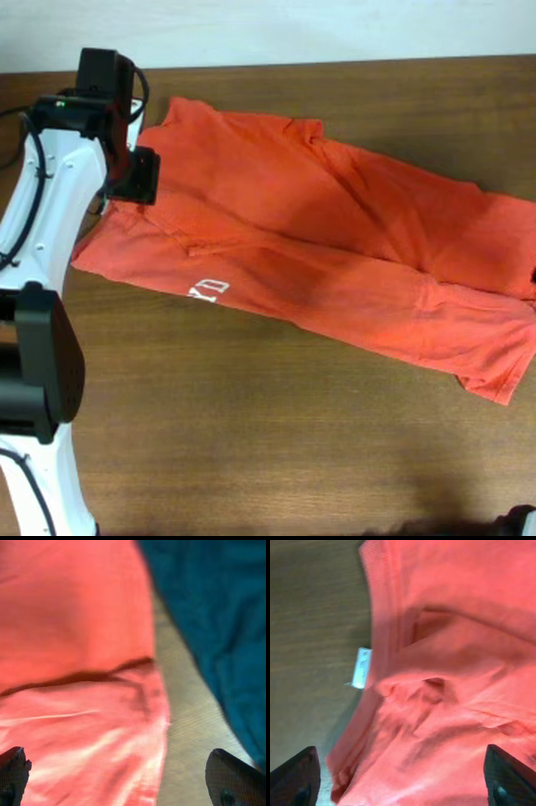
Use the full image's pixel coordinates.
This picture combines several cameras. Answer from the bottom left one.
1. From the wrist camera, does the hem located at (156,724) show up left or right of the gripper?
right
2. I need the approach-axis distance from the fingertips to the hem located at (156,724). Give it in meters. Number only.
0.098
